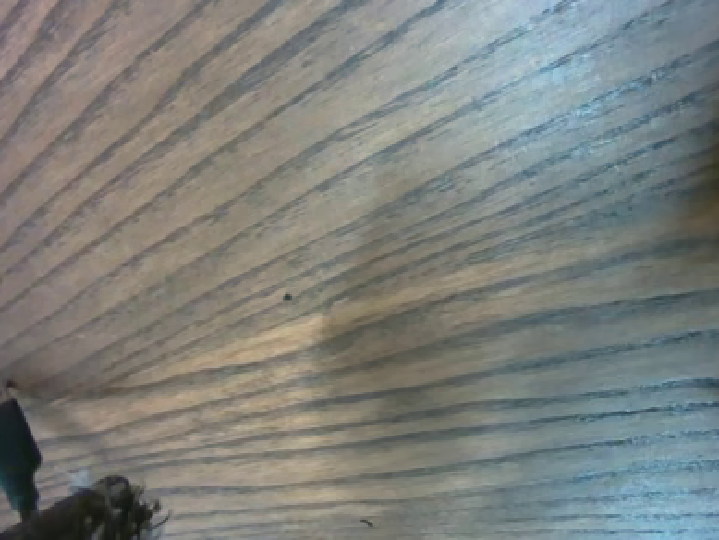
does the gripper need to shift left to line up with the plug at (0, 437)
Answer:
Yes.
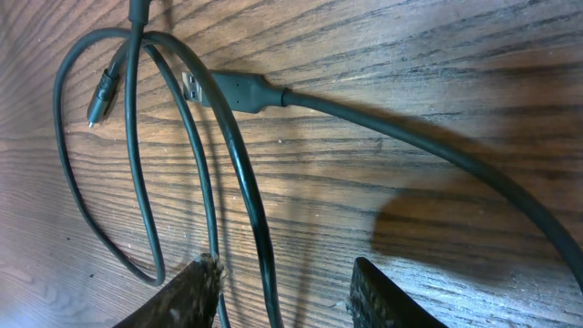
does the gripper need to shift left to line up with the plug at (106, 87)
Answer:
Yes.
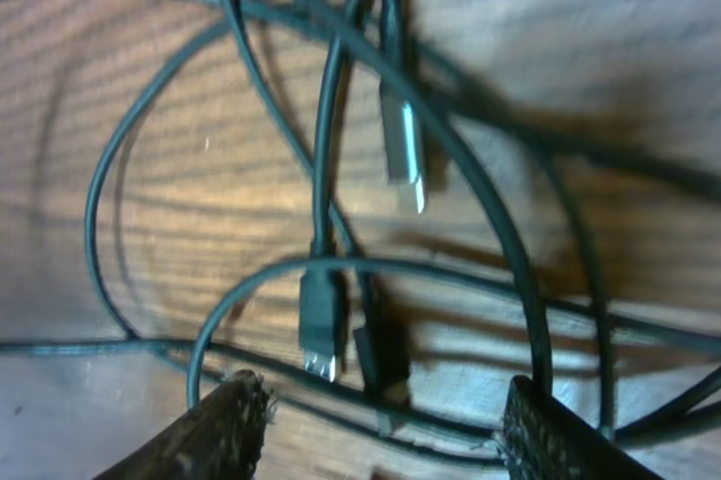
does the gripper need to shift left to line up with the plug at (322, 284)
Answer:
Yes.
